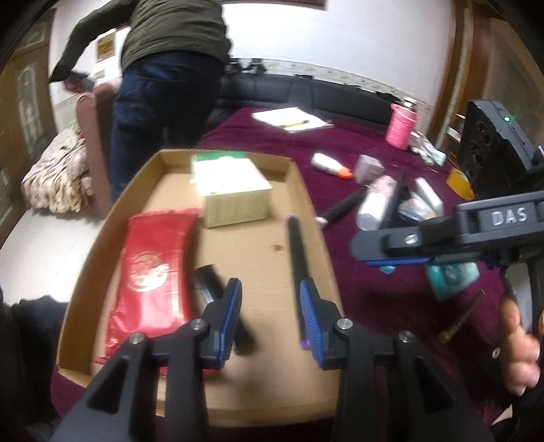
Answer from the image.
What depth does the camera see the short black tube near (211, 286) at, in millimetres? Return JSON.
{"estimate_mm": 154}
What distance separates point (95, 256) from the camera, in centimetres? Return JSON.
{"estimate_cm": 13}
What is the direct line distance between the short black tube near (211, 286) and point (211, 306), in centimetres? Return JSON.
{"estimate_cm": 7}
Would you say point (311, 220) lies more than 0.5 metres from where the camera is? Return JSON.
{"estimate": false}
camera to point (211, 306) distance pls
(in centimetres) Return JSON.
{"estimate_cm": 9}
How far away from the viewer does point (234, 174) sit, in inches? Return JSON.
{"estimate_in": 9}
